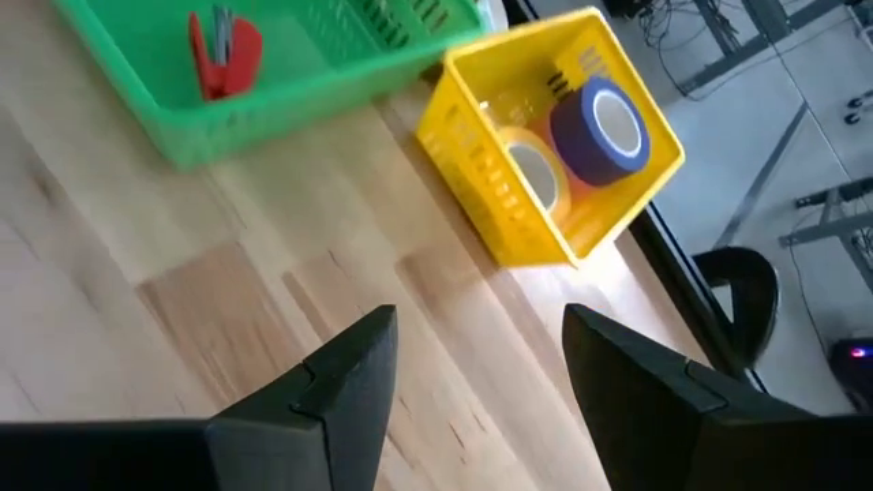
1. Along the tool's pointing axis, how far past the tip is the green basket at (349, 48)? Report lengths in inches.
6.0 inches
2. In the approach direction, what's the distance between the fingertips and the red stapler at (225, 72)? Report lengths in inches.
3.4 inches
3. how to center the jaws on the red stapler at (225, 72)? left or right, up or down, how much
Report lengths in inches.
left 3.8 inches; up 2.3 inches
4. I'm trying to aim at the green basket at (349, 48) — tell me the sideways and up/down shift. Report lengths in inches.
left 2.4 inches; up 2.8 inches
